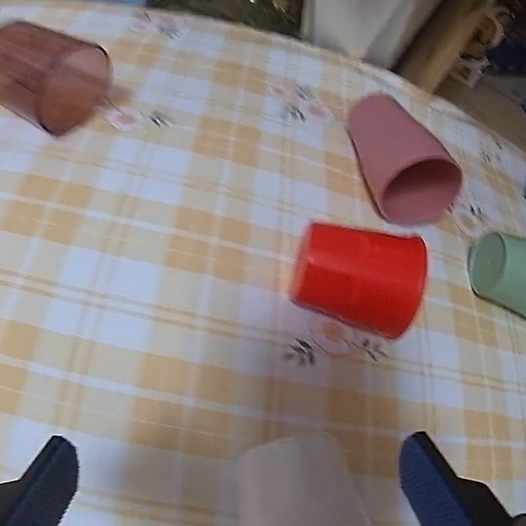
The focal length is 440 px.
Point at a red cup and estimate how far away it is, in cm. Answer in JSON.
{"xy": [367, 278], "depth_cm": 22.4}
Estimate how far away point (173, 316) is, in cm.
23.9
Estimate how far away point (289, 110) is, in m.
0.360
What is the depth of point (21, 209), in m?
0.243
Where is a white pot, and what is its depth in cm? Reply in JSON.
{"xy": [363, 9], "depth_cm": 37.3}
